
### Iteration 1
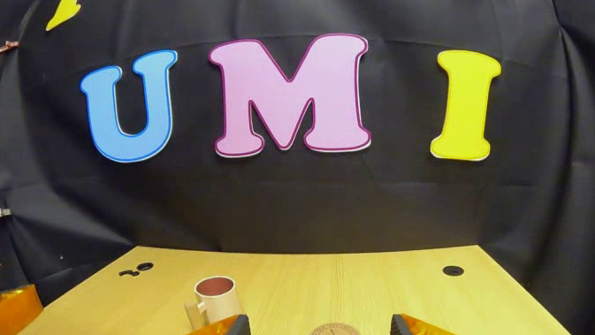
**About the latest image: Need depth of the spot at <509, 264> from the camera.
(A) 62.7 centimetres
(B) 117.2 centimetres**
(A)


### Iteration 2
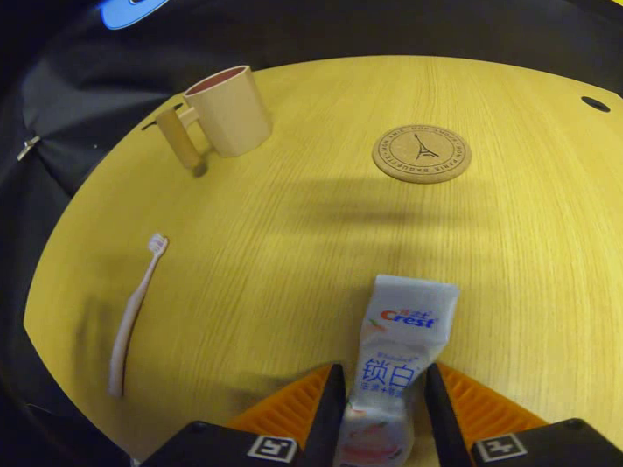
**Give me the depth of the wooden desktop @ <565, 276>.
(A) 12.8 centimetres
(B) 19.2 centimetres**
(A)

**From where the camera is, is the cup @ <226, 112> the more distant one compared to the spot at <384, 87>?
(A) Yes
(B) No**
(B)

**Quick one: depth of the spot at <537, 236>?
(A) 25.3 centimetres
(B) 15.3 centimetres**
(B)


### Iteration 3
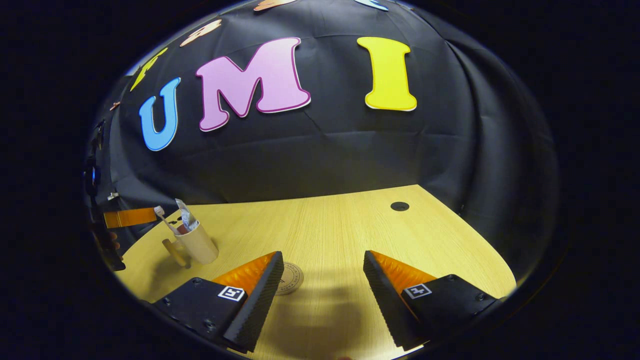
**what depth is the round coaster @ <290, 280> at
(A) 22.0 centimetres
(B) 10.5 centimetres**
(A)

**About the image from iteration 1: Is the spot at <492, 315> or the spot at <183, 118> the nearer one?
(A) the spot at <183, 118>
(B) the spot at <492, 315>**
(B)

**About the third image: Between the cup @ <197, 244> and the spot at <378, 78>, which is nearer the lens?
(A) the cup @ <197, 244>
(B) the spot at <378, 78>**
(A)

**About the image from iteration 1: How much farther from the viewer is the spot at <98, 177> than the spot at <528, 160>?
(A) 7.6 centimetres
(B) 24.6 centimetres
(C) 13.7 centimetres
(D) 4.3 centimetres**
(C)

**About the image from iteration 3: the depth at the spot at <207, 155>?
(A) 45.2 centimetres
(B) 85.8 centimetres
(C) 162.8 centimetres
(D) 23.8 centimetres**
(A)

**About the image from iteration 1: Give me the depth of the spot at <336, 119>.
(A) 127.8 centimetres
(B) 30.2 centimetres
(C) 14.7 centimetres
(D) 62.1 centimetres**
(D)

